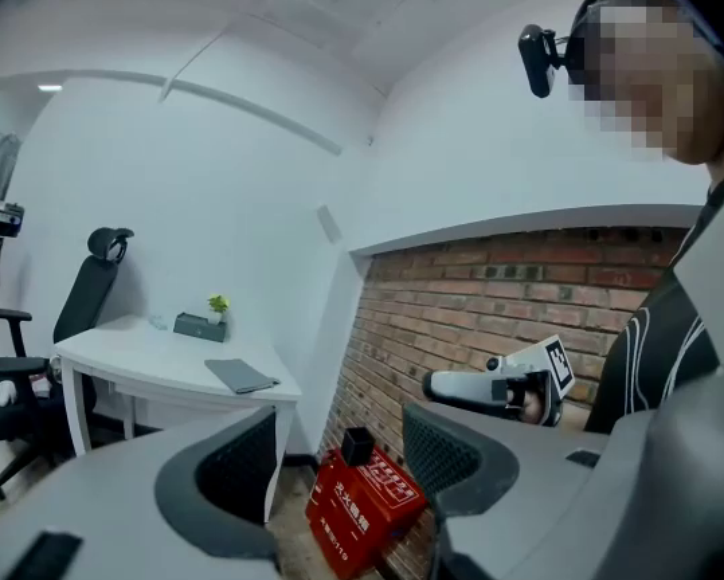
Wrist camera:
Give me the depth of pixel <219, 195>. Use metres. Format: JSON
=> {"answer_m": 0.884}
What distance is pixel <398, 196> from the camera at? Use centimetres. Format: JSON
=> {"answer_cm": 93.4}
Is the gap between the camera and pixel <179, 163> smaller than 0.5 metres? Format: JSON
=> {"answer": false}
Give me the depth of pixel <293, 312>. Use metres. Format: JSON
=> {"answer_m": 1.123}
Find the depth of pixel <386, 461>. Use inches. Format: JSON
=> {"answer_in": 24.4}
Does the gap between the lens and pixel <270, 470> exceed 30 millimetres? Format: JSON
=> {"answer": true}
